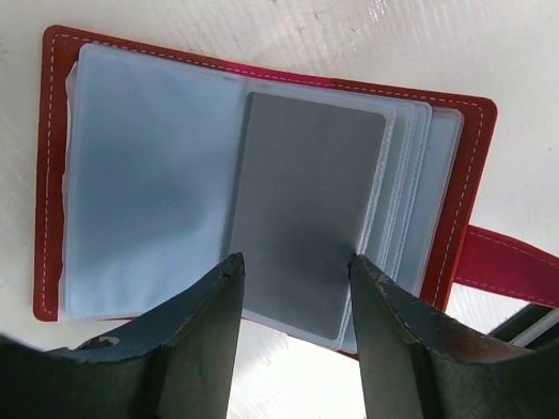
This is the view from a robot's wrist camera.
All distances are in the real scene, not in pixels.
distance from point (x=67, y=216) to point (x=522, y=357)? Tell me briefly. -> From point (x=67, y=216) to point (x=522, y=357) it is 15.1 cm.
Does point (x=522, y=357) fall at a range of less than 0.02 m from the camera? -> no
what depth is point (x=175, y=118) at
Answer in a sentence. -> The estimated depth of point (x=175, y=118) from the camera is 15.5 cm.
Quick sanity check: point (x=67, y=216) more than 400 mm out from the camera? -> no
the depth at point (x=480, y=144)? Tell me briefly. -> Point (x=480, y=144) sits 13.3 cm from the camera.
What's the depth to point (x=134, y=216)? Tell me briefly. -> The camera sees point (x=134, y=216) at a depth of 15.8 cm.
